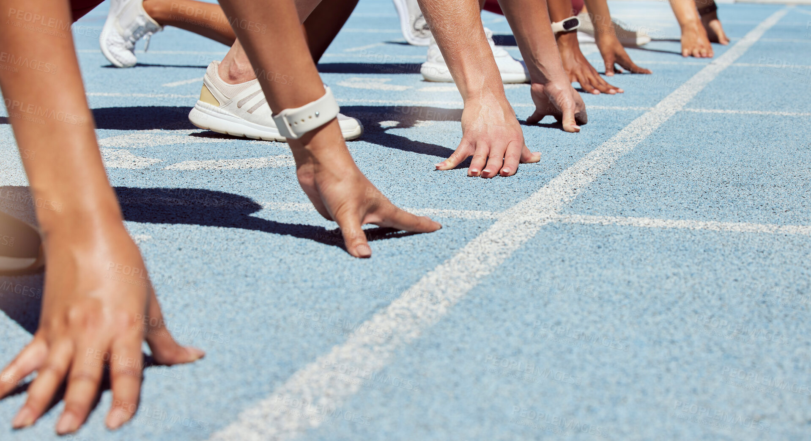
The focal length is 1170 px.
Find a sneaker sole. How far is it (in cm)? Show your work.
Location: (242, 126)
Edge pixels: (189, 118), (357, 137)
Apparent size = √((357 − 189)² + (137 − 118)²) = 169 px
True size ≈ 25.3 cm
Distance from the camera = focal length × true size ÷ apparent size = 1170 × 25.3 ÷ 169 = 175.2 cm
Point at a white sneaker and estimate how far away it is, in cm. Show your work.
Location: (246, 110)
Edge pixels: (197, 100), (359, 136)
Apparent size = √((359 − 197)² + (136 − 100)²) = 166 px
True size ≈ 24.7 cm
Distance from the camera = focal length × true size ÷ apparent size = 1170 × 24.7 ÷ 166 = 174.1 cm
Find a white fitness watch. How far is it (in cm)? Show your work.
Location: (306, 116)
Edge pixels: (279, 129), (337, 102)
Apparent size = √((337 − 279)² + (129 − 102)²) = 64 px
True size ≈ 6.2 cm
Distance from the camera = focal length × true size ÷ apparent size = 1170 × 6.2 ÷ 64 = 113.3 cm
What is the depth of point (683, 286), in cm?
113.1
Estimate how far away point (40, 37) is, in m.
0.989
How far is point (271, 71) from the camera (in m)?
1.124
